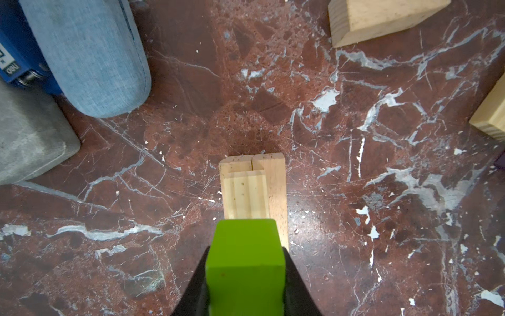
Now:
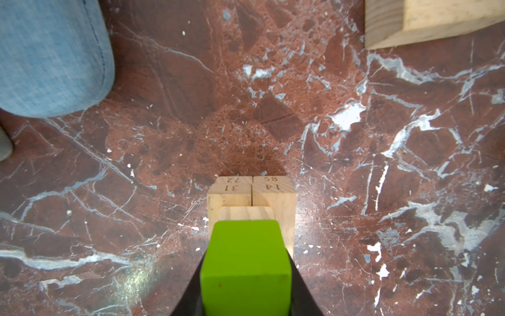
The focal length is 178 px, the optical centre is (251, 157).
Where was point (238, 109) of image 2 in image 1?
[239, 103]
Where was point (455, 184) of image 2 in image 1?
[426, 150]
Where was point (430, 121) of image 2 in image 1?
[395, 98]
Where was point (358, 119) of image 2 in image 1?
[334, 102]
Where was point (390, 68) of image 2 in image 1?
[355, 60]
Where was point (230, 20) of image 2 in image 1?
[229, 38]
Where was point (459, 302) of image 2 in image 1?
[450, 260]
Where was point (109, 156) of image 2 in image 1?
[146, 146]
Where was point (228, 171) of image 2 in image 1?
[234, 151]
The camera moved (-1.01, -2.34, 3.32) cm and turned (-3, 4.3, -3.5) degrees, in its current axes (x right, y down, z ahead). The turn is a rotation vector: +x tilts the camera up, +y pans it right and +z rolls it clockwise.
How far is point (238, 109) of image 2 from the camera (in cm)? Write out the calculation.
In image 1: (239, 103)
Lens distortion: small
Corrected for the turn = (239, 103) rotated by (3, -4.3, 3.5) degrees = (229, 91)
Parallax in y = 91 - 109 = -18 px
Pixels from centre = 91 - 157 = -66 px
Depth = (focal length · move down - pixels from centre · move ahead) / parallax = (178 · (-2.34) - (-66) · 3.32) / (-18) = (-416.52 - (-219.12)) / (-18) = -197.4 / (-18) = 11.0 cm
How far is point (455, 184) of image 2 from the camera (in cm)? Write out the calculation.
In image 1: (426, 150)
Lens distortion: small
Corrected for the turn = (426, 150) rotated by (3, -4.3, 3.5) degrees = (402, 151)
Parallax in x = 402 - 455 = -53 px
Pixels from centre = 402 - 251 = 151 px
Depth = (focal length · move right - pixels from centre · move ahead) / parallax = (178 · (-1.01) - 151 · 3.32) / (-53) = (-179.78 - 501.32) / (-53) = -681.1 / (-53) = 12.9 cm
